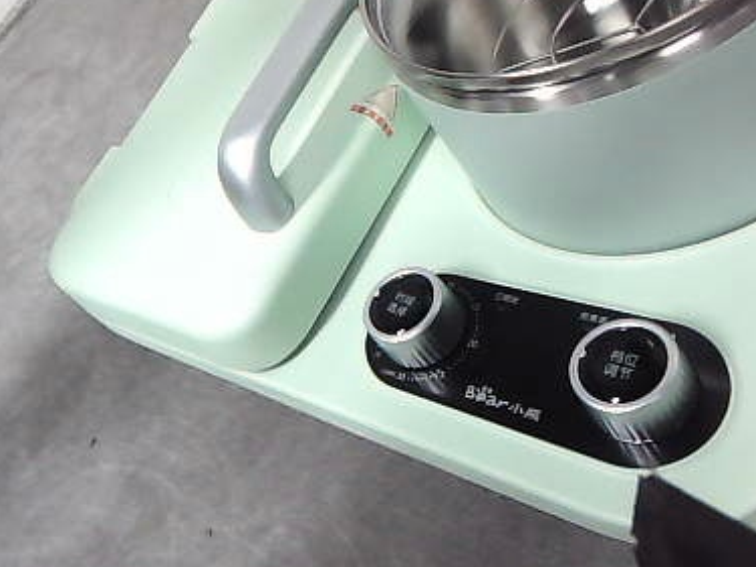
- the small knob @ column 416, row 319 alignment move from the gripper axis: right by 2 inches, down by 2 inches
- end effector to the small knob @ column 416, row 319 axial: 8 inches
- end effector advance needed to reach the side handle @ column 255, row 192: 10 inches
